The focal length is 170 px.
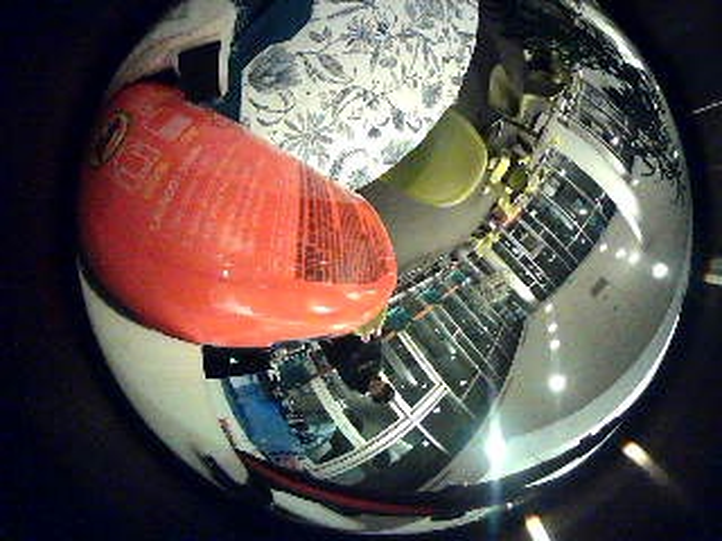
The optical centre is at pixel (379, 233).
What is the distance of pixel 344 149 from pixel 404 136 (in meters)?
0.173

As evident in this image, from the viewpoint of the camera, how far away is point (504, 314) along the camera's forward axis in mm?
3696

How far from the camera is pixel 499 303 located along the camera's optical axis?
12.738 feet

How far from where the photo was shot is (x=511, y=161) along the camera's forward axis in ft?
8.240

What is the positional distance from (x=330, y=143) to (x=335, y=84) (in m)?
0.118

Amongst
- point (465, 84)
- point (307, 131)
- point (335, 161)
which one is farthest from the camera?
point (465, 84)

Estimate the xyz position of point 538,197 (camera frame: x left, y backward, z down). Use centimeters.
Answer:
(-515.8, -437.9, -97.7)

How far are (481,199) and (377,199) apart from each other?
2.599 metres

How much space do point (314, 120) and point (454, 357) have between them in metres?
4.997

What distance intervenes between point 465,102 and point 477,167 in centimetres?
142.3

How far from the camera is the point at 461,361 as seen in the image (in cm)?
322.7

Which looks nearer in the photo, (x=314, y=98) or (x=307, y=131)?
(x=314, y=98)

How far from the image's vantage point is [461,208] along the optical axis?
105.07 inches

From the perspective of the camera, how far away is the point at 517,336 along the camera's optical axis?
3.221 meters

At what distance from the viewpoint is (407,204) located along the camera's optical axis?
1.717 metres

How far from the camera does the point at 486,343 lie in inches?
135.75

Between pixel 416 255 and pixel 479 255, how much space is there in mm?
3029

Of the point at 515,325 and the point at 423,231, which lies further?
the point at 515,325

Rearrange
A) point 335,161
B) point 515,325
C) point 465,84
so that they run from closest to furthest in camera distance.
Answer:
point 335,161, point 465,84, point 515,325

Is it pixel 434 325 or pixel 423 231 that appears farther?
pixel 434 325

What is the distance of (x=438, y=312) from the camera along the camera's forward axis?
3905 mm

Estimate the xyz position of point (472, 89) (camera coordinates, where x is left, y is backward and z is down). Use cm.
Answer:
(-94.6, -135.5, -147.7)

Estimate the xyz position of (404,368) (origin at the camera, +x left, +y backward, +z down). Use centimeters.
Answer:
(-47.0, -316.0, 329.1)
